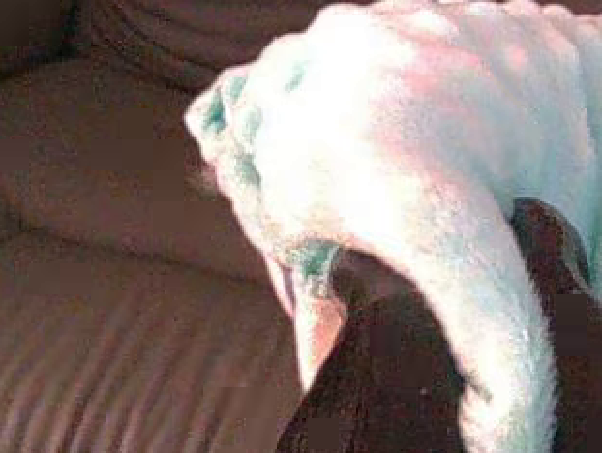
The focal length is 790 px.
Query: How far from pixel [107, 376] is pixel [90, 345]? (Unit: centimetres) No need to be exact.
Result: 3
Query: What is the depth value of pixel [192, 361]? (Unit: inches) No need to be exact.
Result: 24
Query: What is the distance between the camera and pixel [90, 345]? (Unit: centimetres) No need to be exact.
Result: 61
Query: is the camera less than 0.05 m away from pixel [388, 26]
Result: No
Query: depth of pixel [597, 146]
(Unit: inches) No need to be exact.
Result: 5
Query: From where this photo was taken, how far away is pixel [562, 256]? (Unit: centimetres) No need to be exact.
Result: 8
